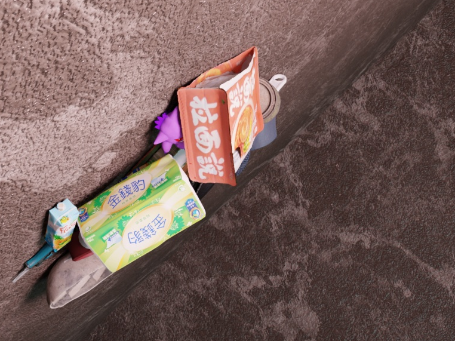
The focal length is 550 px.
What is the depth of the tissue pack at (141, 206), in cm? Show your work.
Edges: (81, 243), (189, 178)
True size ≈ 21.3 cm
Size in the image = √((189 - 81)² + (243 - 178)²) = 126 px
Distance = focal length · true size / size in the image = 550 · 21.3 / 126 = 93.0 cm
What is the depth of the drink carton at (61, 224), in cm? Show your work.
Edges: (69, 199), (51, 247)
True size ≈ 8.3 cm
Size in the image = √((69 - 51)² + (247 - 199)²) = 51 px
Distance = focal length · true size / size in the image = 550 · 8.3 / 51 = 89.5 cm
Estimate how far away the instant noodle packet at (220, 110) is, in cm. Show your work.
Edges: (220, 63), (230, 185)
True size ≈ 20.3 cm
Size in the image = √((230 - 220)² + (185 - 63)²) = 122 px
Distance = focal length · true size / size in the image = 550 · 20.3 / 122 = 91.5 cm
